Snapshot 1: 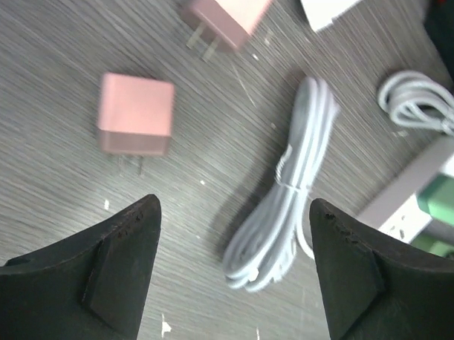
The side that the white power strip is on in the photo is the right.
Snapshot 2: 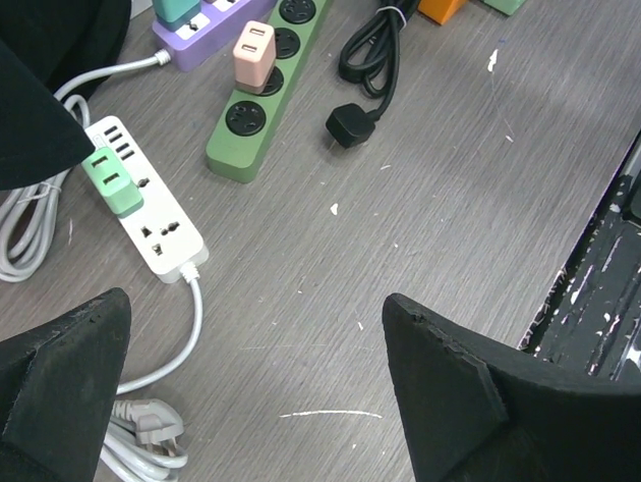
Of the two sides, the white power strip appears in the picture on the left.
